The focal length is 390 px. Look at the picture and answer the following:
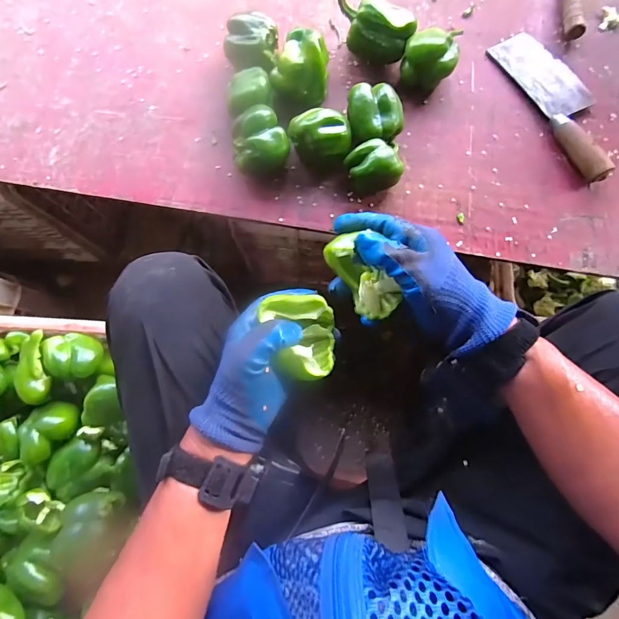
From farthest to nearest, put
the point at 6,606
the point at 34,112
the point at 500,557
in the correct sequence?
the point at 34,112 → the point at 6,606 → the point at 500,557

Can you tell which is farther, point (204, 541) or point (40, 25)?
point (40, 25)

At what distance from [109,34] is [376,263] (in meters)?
0.576

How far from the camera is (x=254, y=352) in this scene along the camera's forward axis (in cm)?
31.7

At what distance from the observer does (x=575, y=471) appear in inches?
12.45

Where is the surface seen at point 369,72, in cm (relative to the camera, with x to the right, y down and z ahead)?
(8.7, -35.0, 54.3)

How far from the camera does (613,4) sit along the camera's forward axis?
53.4 centimetres

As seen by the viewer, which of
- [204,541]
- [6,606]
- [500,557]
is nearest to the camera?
[204,541]

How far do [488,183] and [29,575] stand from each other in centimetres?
73.9

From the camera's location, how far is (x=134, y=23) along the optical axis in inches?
22.09

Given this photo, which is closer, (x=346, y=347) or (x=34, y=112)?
(x=34, y=112)

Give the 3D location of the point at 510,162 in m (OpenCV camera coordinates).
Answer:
(0.268, -0.198, 0.508)

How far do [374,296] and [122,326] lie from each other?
235 millimetres

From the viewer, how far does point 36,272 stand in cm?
79.2

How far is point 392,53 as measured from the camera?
0.512 metres

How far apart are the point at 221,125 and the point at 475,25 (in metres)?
0.405

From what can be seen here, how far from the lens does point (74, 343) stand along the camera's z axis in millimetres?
529

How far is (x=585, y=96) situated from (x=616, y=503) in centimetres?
50.9

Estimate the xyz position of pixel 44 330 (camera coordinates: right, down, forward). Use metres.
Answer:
(-0.369, 0.027, 0.534)

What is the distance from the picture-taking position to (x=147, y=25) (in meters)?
0.559

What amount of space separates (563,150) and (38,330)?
75.2 centimetres

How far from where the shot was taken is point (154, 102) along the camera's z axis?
20.89 inches

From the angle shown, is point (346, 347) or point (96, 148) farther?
point (346, 347)
